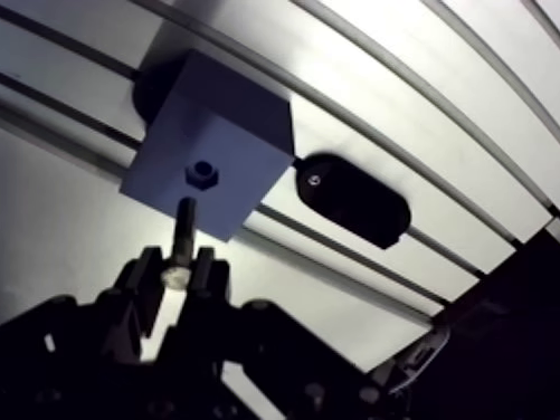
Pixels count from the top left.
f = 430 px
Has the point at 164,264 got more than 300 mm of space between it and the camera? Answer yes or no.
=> no
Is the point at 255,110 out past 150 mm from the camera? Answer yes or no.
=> yes
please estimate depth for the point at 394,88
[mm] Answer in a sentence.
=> It's about 275 mm away.
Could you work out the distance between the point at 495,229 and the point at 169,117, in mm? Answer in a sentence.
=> They're about 308 mm apart.
